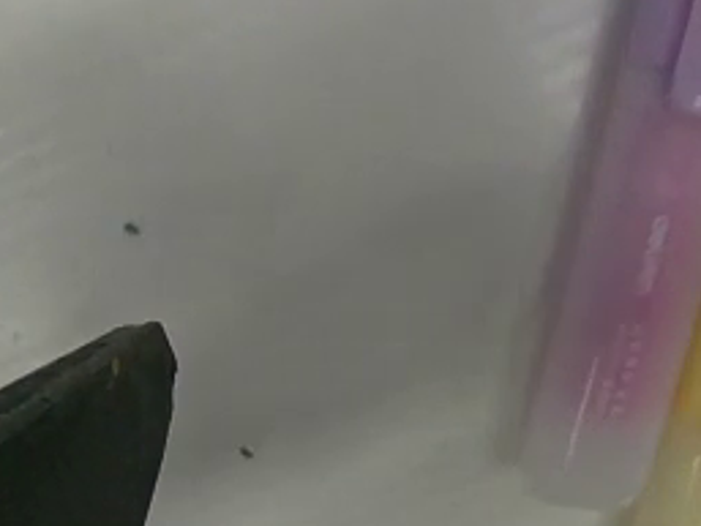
If I'm looking through this camera, how far away is the surface at <364, 434>? Measure in inches. Just the number.
7.5
Give me the range from the camera to the surface at <467, 28>. Measure in inches. Just the number.
6.6
Quick one: depth of the surface at <503, 23>? Measure in inches. Just the number.
6.6
Give me the depth of the surface at <495, 312>. Measure in inches. Just the number.
7.3
From where this photo was taken, how far away is the surface at <454, 241>? Measure in inches. Just the number.
7.1
